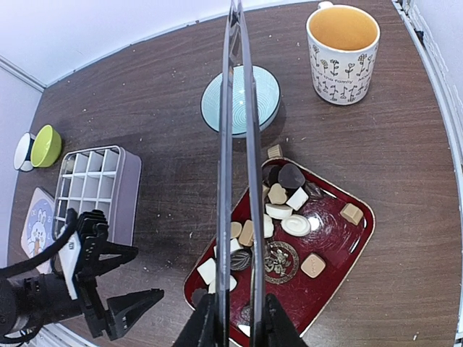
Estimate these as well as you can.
The estimated width of the chocolate at pixel x=291, y=178 is 3.0 centimeters.
The depth of the flowered mug is 27.0 centimeters.
Comparing the pale blue bowl at pixel x=268, y=88 and the green bowl at pixel x=52, y=150, the more distant object is the green bowl.
Looking through the camera, the chocolate at pixel x=291, y=178 is about 30.3 centimeters away.
